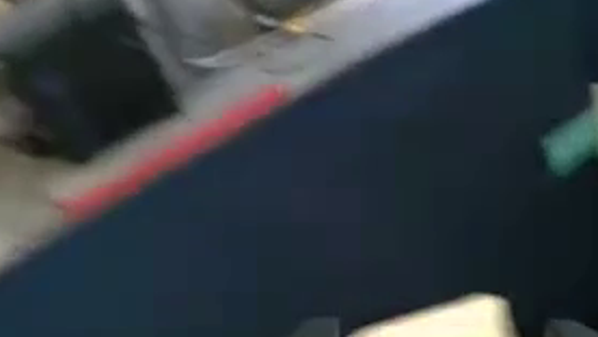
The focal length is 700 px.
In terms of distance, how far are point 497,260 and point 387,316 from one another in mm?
54

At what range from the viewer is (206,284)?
0.820 feet

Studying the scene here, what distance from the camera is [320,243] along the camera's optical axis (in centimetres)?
26.0

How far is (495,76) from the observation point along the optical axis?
26.3 cm

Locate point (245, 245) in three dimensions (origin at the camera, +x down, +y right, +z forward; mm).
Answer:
(28, -19, 251)

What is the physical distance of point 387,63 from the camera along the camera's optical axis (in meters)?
0.249

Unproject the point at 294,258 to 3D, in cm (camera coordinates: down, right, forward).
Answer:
(3.3, -0.1, 25.9)

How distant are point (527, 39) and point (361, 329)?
130 mm

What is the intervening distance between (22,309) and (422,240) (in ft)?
0.479

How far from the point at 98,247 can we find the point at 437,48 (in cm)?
13.5

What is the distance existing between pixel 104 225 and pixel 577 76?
18.7cm

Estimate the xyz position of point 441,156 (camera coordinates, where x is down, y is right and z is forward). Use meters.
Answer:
(-0.004, 0.055, 0.266)

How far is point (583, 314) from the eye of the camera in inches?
12.44

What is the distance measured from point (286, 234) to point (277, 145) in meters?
0.033

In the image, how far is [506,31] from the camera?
25.8 centimetres

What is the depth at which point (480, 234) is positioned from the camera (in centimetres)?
28.3

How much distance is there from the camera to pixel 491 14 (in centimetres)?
25.5

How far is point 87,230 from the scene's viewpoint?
0.761 feet
